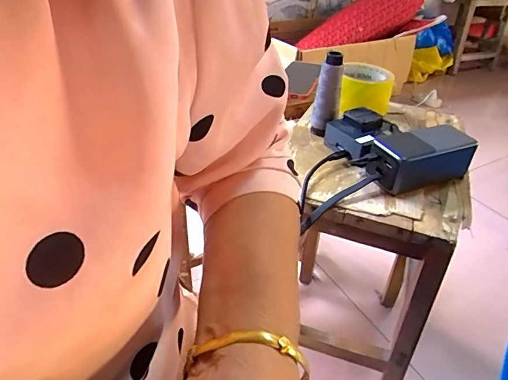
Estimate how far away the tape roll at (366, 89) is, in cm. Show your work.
Edge pixels: (340, 89), (392, 89)
Actual size ≈ 8.3 cm
Size in pixels = 392 - 340 = 52 px
Focal length ≈ 400 px
Distance = focal length × actual size / size in pixels = 400 × 8.3 / 52 = 63.8 cm
